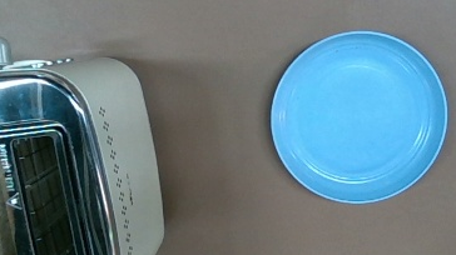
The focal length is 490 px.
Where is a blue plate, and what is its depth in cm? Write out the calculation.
Location: (360, 105)
Edge pixels: (271, 116), (446, 116)
Apparent size = 446 - 271 = 175 px
Physical size ≈ 19.9 cm
Depth = focal length · physical size / apparent size = 490 · 19.9 / 175 = 55.7 cm
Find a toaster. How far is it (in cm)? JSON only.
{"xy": [64, 124], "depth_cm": 39.1}
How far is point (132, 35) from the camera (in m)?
0.560
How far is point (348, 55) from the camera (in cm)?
54.9
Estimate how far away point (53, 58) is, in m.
0.566
